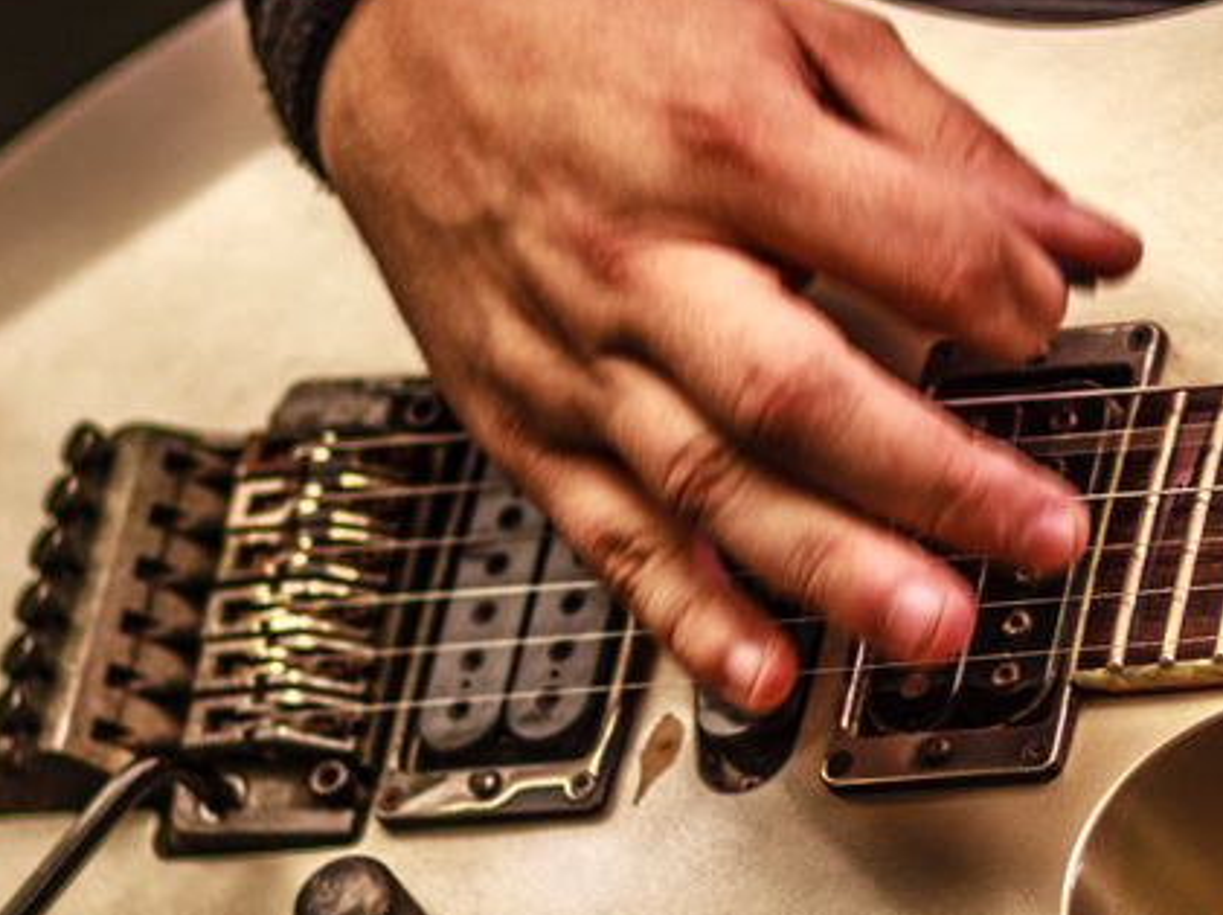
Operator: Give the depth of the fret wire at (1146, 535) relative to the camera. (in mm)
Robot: 709 millimeters.
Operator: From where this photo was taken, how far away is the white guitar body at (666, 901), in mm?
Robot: Around 725 millimeters.
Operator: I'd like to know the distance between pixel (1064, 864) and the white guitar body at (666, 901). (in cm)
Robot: approx 7.8 centimeters
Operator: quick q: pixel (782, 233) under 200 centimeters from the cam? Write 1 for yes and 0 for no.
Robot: 1
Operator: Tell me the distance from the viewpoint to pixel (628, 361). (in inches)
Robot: It's about 28.6 inches away.
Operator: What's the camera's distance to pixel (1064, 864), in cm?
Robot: Estimated at 69.4 centimeters.
